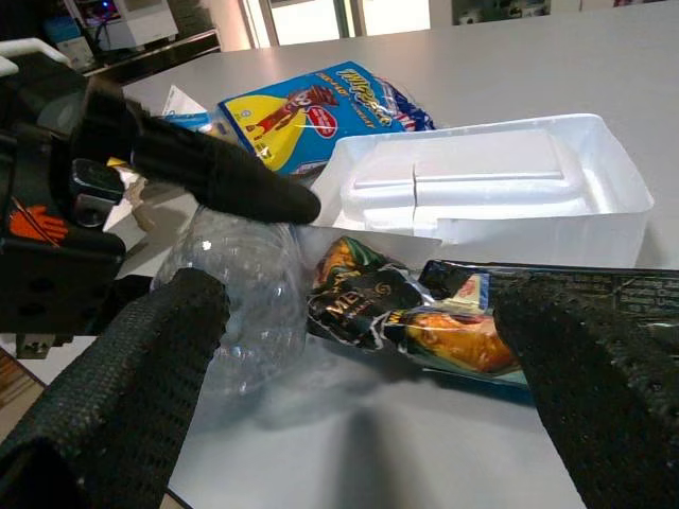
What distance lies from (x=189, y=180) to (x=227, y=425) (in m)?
0.082

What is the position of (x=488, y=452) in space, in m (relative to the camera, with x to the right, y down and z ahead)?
(0.041, 0.056, 0.116)

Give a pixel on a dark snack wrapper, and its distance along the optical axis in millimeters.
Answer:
(414,312), 142 millimeters

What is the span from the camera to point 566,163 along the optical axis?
0.633ft

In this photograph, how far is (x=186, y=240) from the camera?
0.156 meters

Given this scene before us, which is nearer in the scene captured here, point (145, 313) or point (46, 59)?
point (145, 313)

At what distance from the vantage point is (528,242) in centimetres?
16.1

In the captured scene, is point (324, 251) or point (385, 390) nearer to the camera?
point (385, 390)

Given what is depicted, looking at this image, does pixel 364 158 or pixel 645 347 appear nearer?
pixel 645 347

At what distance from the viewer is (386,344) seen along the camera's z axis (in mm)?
143

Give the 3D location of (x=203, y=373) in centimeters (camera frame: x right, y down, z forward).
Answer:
(-2.7, 2.5, 8.6)

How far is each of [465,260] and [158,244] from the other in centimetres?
18.8

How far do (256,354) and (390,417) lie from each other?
51 millimetres

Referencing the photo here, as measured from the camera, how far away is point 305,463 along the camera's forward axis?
12.8 cm

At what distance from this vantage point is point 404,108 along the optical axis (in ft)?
1.046

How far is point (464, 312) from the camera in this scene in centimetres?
13.7

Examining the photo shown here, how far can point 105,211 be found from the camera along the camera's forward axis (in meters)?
0.123

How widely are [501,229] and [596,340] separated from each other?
0.097 m
